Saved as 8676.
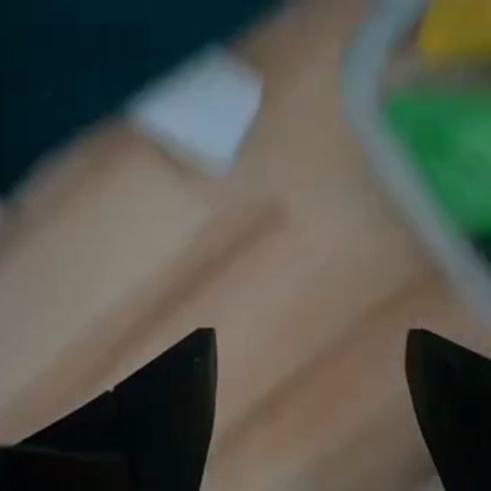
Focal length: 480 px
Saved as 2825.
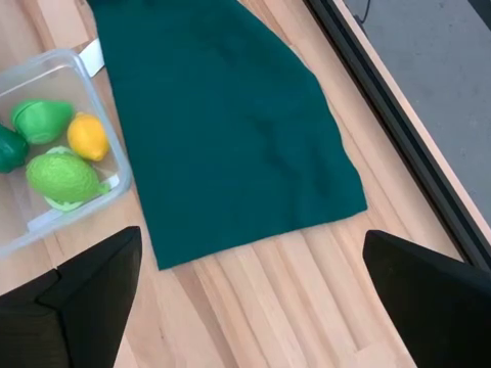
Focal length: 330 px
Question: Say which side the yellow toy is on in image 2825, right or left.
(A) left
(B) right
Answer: (A)

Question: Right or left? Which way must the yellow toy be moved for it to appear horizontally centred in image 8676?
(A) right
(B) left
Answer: (B)

